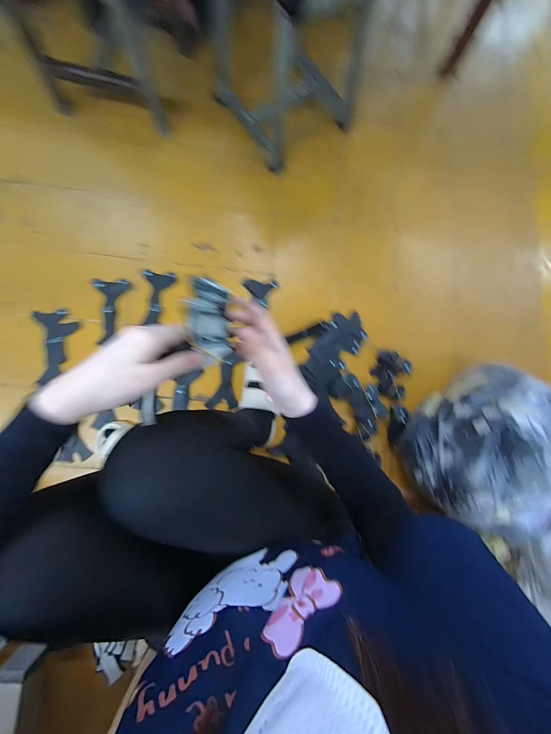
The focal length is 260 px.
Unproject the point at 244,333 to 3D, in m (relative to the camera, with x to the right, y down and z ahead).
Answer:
(-0.033, -0.036, 0.280)

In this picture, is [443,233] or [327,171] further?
[327,171]

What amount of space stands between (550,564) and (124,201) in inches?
54.94

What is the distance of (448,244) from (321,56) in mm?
673

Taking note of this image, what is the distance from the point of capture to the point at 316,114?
2.897 feet

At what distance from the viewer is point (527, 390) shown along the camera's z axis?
0.59 m

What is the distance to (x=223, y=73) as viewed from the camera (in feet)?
2.59

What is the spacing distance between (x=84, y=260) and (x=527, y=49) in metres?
1.89

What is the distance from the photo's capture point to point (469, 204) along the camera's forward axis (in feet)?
2.49

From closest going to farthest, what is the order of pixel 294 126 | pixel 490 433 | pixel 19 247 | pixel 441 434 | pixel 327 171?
pixel 490 433, pixel 441 434, pixel 19 247, pixel 294 126, pixel 327 171

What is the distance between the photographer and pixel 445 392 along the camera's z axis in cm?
71.8

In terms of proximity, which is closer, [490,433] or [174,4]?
[490,433]

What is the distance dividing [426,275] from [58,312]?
109.2cm

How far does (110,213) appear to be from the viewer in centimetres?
77.2

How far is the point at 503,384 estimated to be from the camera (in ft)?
2.03

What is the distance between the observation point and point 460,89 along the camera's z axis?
951mm

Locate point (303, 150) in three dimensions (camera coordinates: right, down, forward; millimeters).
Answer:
(100, -763, 929)

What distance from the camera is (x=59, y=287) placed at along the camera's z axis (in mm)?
737

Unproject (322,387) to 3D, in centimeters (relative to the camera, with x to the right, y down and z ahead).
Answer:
(13.6, 6.0, 76.0)

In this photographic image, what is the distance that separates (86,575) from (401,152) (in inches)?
48.78

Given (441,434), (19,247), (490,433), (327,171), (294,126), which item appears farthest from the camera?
(327,171)

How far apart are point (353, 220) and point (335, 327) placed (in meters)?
0.48

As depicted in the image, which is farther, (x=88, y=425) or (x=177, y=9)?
(x=177, y=9)
